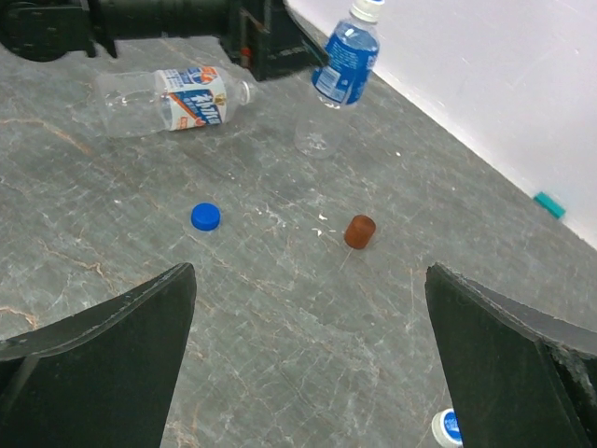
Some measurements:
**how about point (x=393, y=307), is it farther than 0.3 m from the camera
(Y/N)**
Y.

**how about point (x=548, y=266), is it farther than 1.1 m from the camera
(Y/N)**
N.

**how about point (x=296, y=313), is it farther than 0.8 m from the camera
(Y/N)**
N.

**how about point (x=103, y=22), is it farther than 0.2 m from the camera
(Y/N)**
Y.

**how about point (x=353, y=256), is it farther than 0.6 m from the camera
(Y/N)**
N.

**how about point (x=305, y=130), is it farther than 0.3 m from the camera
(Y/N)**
Y.

